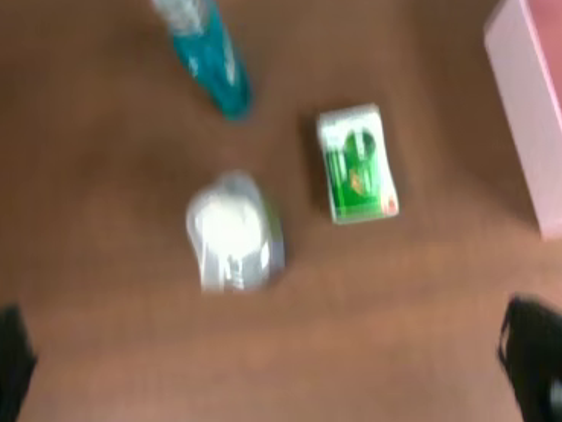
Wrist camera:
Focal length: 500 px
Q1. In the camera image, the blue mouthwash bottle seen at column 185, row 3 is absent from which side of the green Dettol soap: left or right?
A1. right

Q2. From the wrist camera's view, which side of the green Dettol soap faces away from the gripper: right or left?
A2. right

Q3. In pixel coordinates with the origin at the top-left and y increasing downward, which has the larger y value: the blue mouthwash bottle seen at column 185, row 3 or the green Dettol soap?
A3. the green Dettol soap

